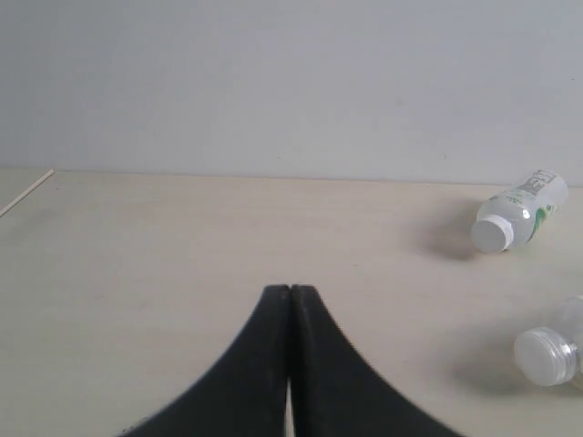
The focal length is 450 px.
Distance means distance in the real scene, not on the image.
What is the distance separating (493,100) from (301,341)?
25.31 inches

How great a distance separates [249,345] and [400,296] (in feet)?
1.29

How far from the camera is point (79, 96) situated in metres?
0.65

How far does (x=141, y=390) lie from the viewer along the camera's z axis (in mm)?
351

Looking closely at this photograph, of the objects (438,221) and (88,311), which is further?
(438,221)

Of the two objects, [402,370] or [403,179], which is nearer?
[402,370]

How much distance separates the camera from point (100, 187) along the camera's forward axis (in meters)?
0.66

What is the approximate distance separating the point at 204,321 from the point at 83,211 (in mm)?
283

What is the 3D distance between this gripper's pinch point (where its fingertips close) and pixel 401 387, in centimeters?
27.7

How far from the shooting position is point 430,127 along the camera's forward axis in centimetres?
66.2

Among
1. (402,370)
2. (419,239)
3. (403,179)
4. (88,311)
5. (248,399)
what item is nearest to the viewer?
(248,399)

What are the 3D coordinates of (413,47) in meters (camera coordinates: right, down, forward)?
(0.165, -0.202, 0.606)

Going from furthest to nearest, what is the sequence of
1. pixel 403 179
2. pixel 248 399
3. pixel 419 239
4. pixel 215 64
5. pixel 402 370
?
pixel 403 179
pixel 215 64
pixel 419 239
pixel 402 370
pixel 248 399

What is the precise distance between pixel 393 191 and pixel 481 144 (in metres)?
0.15

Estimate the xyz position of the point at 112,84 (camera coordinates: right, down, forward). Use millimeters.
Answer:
(-252, -162, 642)

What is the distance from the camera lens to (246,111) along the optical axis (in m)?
0.66

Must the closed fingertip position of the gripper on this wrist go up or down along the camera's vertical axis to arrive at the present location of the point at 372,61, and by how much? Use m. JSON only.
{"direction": "up", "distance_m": 0.219}

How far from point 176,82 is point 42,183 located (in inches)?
10.02

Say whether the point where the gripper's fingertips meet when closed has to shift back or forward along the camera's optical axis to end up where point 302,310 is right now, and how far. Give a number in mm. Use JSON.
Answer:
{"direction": "back", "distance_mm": 21}

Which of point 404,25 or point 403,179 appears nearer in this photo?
point 404,25

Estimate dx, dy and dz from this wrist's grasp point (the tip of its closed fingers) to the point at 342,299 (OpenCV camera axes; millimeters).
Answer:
(51, 69, 328)

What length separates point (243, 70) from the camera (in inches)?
24.67

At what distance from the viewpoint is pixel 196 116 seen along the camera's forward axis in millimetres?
663

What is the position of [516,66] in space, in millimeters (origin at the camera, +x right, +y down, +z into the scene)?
(307, -179, 616)

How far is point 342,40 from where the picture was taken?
0.60m

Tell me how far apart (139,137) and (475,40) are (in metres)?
0.50

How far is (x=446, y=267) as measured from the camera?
0.50 meters
